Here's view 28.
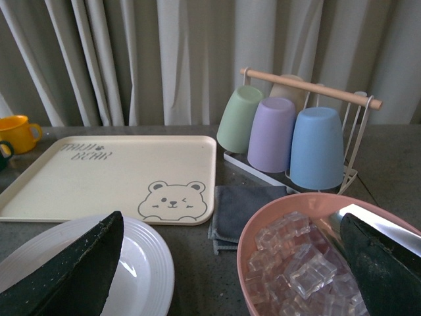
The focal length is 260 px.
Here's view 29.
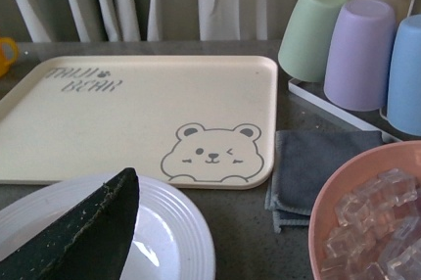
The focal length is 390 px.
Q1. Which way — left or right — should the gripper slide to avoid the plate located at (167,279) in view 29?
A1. right

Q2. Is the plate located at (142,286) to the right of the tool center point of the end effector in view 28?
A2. no

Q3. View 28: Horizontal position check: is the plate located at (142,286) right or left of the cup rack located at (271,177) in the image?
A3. left

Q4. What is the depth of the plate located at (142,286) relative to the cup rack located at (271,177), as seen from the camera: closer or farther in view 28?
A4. closer

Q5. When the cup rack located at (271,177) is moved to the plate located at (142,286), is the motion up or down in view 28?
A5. down

